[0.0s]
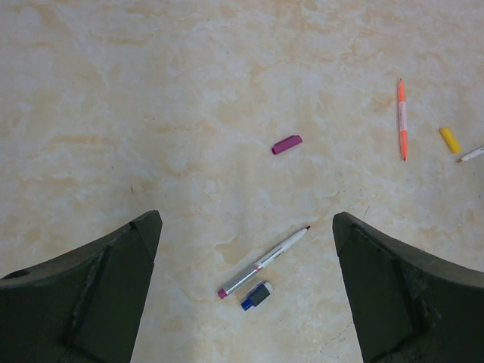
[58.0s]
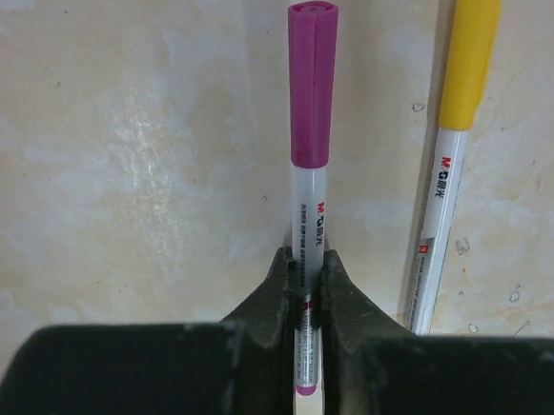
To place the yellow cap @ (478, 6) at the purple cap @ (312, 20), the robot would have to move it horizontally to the left in the image.
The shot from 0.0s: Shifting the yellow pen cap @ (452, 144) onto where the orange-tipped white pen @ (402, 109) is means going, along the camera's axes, 7.7 cm left, 5.2 cm up and 0.2 cm back.
